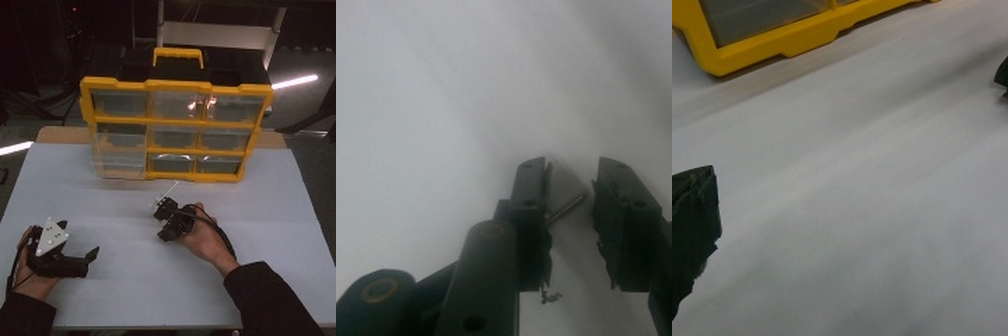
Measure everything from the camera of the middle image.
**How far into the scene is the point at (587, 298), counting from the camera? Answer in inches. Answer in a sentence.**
I'd say 4.2 inches.

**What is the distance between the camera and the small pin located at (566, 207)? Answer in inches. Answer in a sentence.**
It's 4.4 inches away.

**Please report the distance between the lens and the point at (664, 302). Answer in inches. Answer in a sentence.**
That's 2.3 inches.

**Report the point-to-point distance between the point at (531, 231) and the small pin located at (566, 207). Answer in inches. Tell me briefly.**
Looks like 1.5 inches.

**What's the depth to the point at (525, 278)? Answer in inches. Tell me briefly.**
Depth: 3.1 inches.

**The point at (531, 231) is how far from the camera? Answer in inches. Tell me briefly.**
2.9 inches or so.

